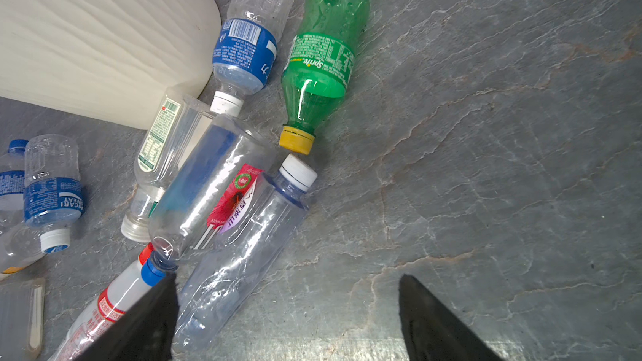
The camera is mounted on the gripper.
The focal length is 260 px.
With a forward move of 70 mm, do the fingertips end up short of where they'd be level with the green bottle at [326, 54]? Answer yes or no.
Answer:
Yes
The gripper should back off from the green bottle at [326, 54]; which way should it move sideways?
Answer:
Left
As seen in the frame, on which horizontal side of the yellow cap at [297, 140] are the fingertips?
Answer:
Left
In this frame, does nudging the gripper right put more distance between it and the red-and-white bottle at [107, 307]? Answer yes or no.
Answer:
Yes
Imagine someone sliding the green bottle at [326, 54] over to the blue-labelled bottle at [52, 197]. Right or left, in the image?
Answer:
Left
